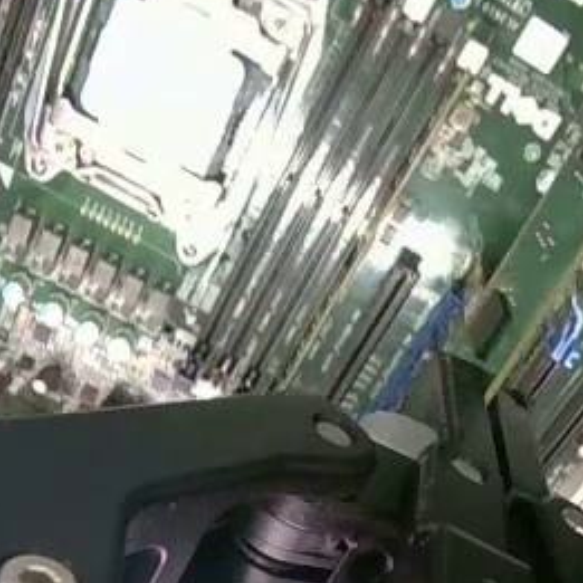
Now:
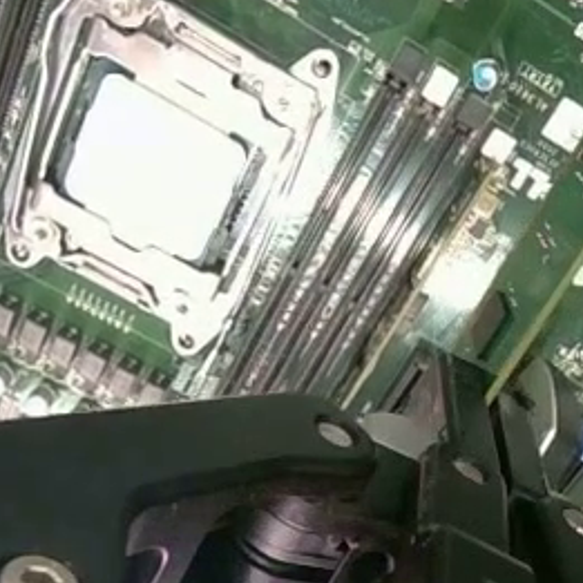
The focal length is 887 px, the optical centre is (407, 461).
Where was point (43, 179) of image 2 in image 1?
[61, 96]
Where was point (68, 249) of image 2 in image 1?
[82, 162]
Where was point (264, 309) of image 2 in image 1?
[262, 219]
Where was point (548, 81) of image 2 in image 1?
[518, 1]
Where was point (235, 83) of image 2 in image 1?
[236, 4]
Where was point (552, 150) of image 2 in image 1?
[523, 67]
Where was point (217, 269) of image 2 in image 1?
[219, 179]
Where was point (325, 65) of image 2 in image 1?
out of view
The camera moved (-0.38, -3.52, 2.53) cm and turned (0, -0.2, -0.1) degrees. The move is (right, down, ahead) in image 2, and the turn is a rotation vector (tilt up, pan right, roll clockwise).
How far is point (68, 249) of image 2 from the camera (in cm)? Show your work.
In image 1: (82, 162)
Lens distortion: small
Without the rotation = (82, 162) rotated by (0, 0.2, 0.1) degrees = (86, 162)
Disparity in y = 162 − 249 = -87 px
Pixels from centre = 162 − 461 = -299 px
Depth = (focal length × move down − pixels from centre × move ahead) ÷ disparity = (887 × (-3.52) − (-299) × 2.53) ÷ (-87) = (-3122.24 − (-756.47)) ÷ (-87) = -2365.77 ÷ (-87) = 27.2 cm
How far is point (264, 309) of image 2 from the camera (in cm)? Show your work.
In image 1: (262, 219)
Lens distortion: small
Without the rotation = (262, 219) rotated by (0, 0.2, 0.1) degrees = (266, 219)
Disparity in y = 219 − 309 = -90 px
Pixels from centre = 219 − 461 = -242 px
Depth = (focal length × move down − pixels from centre × move ahead) ÷ disparity = (887 × (-3.52) − (-242) × 2.53) ÷ (-90) = (-3122.24 − (-612.26)) ÷ (-90) = -2509.98 ÷ (-90) = 27.9 cm
